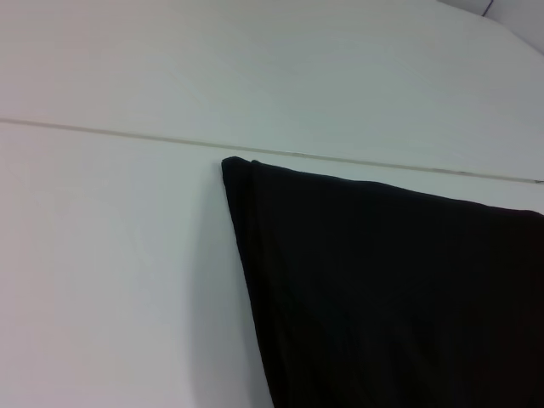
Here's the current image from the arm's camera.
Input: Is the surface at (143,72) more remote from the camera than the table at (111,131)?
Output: yes
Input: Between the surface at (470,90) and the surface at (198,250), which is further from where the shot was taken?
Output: The surface at (470,90) is more distant.
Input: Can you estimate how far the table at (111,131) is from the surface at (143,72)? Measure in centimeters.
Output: About 8.9 cm, straight-line.
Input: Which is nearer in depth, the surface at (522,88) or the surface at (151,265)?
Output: That's the surface at (151,265).
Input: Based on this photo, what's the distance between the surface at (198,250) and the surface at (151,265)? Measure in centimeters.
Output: ~2.9 cm
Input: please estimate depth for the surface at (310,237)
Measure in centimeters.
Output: It's 31.8 cm away.
